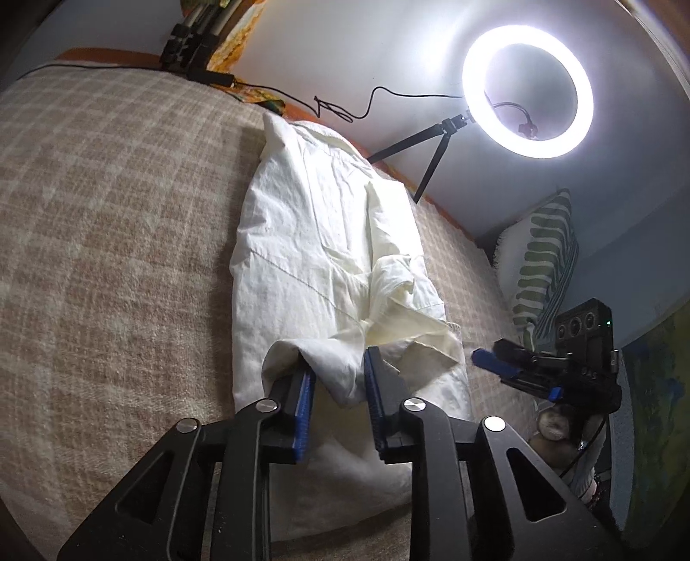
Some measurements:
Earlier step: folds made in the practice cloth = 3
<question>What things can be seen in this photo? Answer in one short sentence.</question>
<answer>A white cloth garment on a checked blanket, a ring light, a striped pillow, a black cable and robot grippers.</answer>
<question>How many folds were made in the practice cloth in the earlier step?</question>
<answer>3 folds</answer>
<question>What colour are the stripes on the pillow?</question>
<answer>Green and white</answer>
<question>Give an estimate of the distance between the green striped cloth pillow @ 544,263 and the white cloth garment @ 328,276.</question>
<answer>85.7 cm</answer>
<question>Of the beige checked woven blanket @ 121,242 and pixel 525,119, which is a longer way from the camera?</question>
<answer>pixel 525,119</answer>
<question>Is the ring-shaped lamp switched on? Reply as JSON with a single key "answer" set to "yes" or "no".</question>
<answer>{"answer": "yes"}</answer>
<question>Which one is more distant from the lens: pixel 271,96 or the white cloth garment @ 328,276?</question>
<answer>pixel 271,96</answer>
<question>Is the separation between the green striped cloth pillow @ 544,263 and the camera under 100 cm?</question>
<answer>yep</answer>
